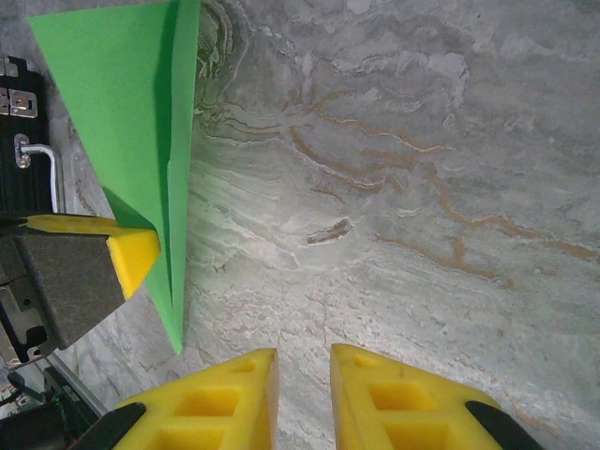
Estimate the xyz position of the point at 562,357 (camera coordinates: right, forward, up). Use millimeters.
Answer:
(72, 100, -37)

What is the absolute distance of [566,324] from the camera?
3.89 inches

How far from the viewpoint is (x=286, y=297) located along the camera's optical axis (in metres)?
0.17

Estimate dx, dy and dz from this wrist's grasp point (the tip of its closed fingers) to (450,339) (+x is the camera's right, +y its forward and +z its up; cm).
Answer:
(4.8, 2.7, -0.3)

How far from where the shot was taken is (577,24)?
9.3 centimetres

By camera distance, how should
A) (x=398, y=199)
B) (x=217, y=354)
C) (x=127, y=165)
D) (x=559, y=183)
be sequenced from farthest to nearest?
(x=217, y=354) → (x=127, y=165) → (x=398, y=199) → (x=559, y=183)

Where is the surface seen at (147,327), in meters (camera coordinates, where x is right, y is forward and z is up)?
(-0.117, 0.278, -0.078)

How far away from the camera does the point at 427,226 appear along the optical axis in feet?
0.41

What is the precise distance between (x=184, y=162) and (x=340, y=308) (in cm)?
10.9

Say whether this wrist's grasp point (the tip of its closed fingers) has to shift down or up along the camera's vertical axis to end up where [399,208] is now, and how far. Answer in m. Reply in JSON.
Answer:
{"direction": "up", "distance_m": 0.041}

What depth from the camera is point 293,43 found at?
0.517 feet

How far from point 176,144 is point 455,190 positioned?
13.7cm

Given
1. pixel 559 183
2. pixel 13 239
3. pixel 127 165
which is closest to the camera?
pixel 559 183

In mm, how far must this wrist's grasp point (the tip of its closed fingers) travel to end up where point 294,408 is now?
96

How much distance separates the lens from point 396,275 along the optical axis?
0.435 ft

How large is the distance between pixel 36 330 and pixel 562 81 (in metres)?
0.23

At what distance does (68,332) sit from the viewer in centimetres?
17.2

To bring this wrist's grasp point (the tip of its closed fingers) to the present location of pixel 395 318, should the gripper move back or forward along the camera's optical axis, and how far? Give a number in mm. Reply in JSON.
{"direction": "forward", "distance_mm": 41}

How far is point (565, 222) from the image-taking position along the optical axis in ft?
0.32

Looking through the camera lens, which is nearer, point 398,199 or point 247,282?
point 398,199

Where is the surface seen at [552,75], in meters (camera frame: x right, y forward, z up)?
(0.067, 0.097, 0.040)

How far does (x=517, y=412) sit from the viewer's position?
109 mm

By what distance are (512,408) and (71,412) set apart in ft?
1.47

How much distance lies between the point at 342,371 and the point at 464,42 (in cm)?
10.2

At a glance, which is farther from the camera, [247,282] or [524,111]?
[247,282]

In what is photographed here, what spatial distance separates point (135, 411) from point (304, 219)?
0.11m

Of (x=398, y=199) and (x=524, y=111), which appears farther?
(x=398, y=199)
